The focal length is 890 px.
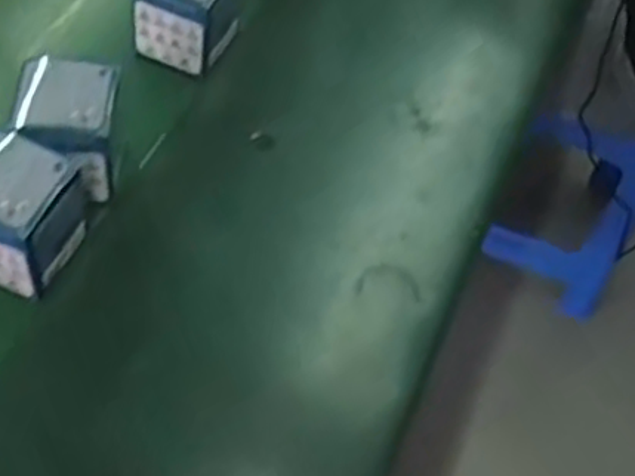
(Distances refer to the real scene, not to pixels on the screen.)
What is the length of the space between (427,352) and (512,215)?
1095mm

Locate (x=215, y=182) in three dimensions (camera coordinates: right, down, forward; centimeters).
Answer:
(-9.6, -5.2, 82.7)

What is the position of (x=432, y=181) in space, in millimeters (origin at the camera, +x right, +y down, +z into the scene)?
(110, -54, 853)

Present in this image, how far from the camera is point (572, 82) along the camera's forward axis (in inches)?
52.81

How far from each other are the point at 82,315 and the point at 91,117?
0.164 m

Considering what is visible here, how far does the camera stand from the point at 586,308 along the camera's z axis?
5.160 feet

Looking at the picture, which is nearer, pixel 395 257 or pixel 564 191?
pixel 395 257

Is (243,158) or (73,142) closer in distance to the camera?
(73,142)

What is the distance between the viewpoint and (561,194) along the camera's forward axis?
1810mm

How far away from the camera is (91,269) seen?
0.744 m

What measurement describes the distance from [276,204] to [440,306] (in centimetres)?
17.5

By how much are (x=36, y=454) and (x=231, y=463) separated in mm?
144

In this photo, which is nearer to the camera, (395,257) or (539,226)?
(395,257)

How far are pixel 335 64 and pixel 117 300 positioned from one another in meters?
0.416

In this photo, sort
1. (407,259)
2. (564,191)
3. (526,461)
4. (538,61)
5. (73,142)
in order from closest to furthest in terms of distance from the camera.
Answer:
(73,142) → (407,259) → (538,61) → (526,461) → (564,191)

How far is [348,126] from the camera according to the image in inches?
35.46

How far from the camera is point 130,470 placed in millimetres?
651

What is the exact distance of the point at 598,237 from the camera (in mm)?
1527

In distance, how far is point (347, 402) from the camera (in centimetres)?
70.2

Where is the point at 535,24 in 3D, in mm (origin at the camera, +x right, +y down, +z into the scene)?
(255, -251, 1053)

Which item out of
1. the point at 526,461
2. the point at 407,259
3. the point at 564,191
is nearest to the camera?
the point at 407,259

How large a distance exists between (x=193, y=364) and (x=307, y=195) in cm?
20.9

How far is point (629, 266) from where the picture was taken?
1652 mm
